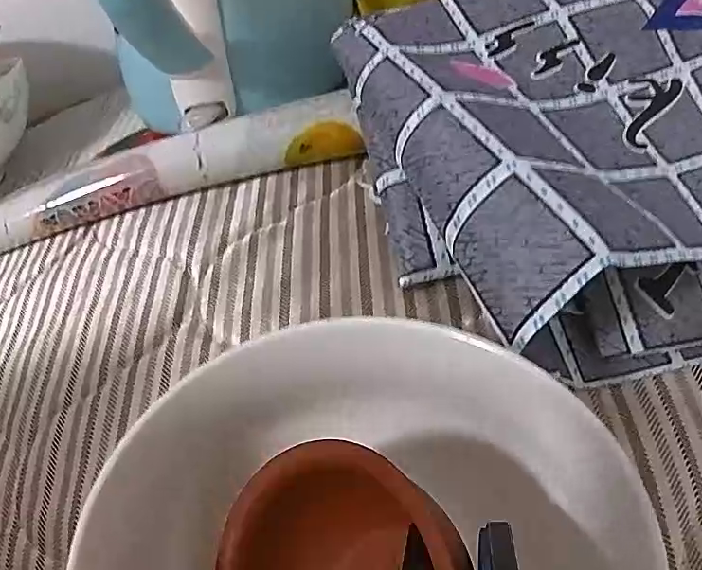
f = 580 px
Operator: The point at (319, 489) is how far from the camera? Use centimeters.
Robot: Approximately 12.0 cm.
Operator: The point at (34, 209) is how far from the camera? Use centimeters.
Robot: Approximately 28.2 cm.
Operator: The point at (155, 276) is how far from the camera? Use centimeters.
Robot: Approximately 25.3 cm.
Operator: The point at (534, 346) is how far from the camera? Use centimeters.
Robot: Approximately 16.7 cm.
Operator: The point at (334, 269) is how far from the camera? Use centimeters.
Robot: Approximately 23.3 cm.
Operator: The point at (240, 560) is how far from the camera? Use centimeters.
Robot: Approximately 11.5 cm.
